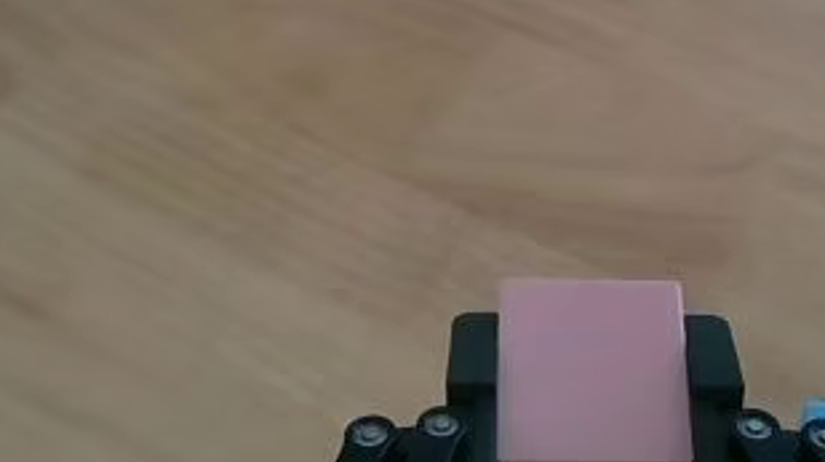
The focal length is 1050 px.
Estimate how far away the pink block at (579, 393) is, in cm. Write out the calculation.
Real size: about 2.9 cm
Edges: (497, 393), (687, 393)
Size in pixels = 687 - 497 = 190 px
Distance = focal length * real size / size in pixels = 1050 * 2.9 / 190 = 16.0 cm
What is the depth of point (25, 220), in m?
0.322
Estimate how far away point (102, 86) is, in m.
0.359
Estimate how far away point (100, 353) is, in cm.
29.2
